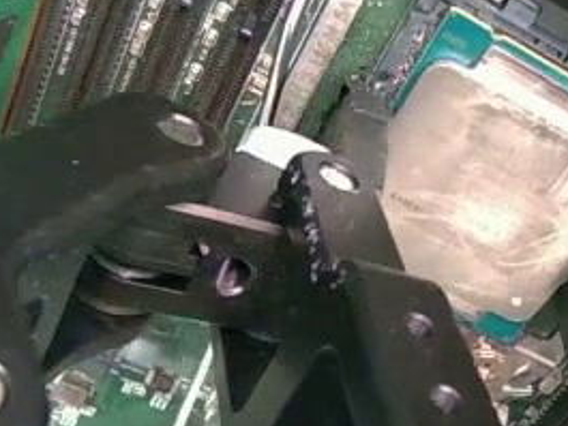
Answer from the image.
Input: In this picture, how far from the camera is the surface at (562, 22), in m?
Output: Approximately 0.133 m.
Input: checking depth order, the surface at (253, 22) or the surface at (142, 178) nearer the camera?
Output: The surface at (142, 178) is nearer.
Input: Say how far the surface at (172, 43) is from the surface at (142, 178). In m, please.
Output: The distance is about 0.052 m.
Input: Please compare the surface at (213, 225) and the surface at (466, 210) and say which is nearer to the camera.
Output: The surface at (213, 225) is nearer the lens.
